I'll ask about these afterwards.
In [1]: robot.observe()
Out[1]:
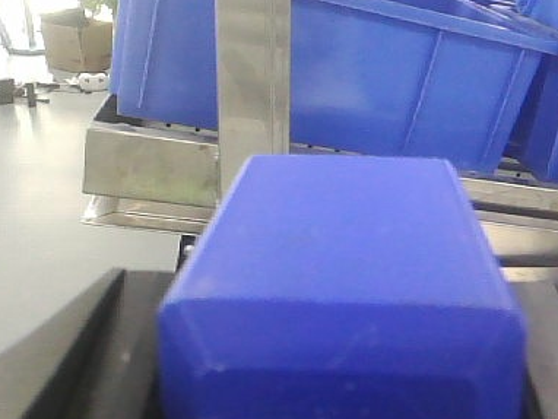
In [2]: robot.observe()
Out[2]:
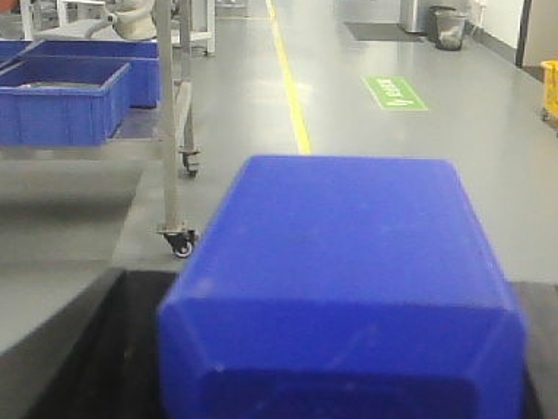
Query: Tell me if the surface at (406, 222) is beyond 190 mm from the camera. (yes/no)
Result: No.
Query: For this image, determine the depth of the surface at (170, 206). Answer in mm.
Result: 2216
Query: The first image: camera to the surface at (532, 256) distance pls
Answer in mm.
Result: 727
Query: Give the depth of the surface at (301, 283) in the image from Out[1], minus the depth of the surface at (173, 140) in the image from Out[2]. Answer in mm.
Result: -2068
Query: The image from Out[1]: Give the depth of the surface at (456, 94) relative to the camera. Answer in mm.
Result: 769
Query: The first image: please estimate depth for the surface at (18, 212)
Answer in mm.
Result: 2427
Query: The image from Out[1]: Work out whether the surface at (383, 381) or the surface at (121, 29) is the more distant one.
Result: surface at (121, 29)
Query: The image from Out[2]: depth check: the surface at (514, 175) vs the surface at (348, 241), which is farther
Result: surface at (514, 175)
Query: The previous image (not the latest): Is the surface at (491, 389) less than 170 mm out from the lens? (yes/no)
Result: Yes.
